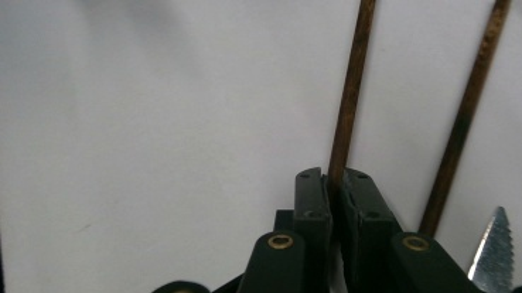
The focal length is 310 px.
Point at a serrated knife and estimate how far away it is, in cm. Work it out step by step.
Pixel: (493, 248)
Endpoints: (476, 254), (512, 254)
Span in pixels = 512 − 476 = 36 px
Physical span ≈ 1.2 cm
Distance from the camera = focal length × physical span ÷ span in pixels = 310 × 1.2 ÷ 36 = 10.3 cm
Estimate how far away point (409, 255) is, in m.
0.062
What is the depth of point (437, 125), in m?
0.122
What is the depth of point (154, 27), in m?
0.150
